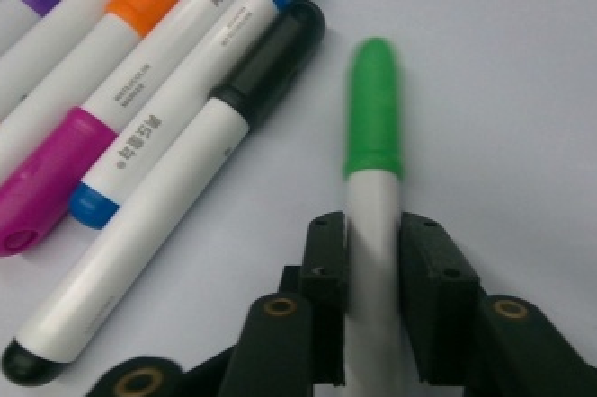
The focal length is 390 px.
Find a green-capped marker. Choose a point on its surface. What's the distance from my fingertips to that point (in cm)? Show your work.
Where the fingertips would meet: pixel (363, 238), depth: about 11.2 cm
Green-capped marker: pixel (374, 115), depth: about 9.8 cm
Ahead = object depth - fingertip depth = 9.8 - 11.2 = -1.4 cm
Right of the fingertips: about 0.2 cm
Down from the fingertips: about -3.1 cm
Total distance = sqrt(ahead^2 + right^2 + down^2) = sqrt((-1.4)^2 + 0.2^2 + (-3.1)^2) = 3.4 cm
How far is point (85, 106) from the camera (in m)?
0.116
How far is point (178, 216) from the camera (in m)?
0.111
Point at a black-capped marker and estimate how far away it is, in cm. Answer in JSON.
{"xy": [177, 169], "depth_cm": 11.0}
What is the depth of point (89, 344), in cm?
10.9
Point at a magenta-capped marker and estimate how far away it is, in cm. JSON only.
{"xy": [49, 180], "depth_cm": 11.0}
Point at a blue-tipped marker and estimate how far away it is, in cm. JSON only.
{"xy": [168, 108], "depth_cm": 11.6}
